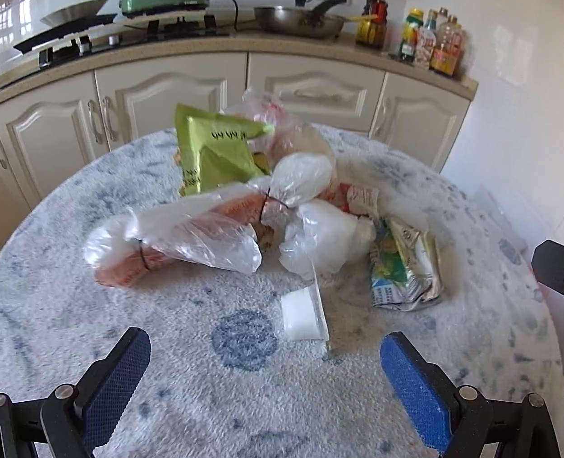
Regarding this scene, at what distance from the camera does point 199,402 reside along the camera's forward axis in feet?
0.418

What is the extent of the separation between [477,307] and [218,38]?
2.474 ft

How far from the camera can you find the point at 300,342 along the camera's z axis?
16.2 cm

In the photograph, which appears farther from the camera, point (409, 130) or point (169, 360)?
point (409, 130)

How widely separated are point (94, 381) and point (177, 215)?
0.110 meters

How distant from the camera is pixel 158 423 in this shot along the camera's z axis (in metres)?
0.114

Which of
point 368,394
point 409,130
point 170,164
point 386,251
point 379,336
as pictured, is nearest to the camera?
point 368,394

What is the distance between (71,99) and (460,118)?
4.201ft

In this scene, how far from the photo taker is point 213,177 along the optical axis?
18.9 cm

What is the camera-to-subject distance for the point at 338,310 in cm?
18.1

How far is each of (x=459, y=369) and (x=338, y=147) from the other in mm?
285

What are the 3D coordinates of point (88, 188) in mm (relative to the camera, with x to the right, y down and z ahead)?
(-201, -47, 246)

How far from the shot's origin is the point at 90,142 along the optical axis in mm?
659

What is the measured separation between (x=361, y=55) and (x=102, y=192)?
0.735 meters

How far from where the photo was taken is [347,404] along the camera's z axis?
0.136 meters

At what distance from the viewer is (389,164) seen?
338 millimetres

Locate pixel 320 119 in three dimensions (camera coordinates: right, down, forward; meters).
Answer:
(0.117, -0.327, 0.797)

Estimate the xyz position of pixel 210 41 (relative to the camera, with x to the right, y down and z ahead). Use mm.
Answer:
(-165, -467, 568)

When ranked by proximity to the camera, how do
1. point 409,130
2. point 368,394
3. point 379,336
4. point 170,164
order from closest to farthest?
1. point 368,394
2. point 379,336
3. point 170,164
4. point 409,130

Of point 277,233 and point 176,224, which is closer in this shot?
point 176,224

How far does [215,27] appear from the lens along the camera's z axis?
0.764 m

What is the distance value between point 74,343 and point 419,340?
0.767ft
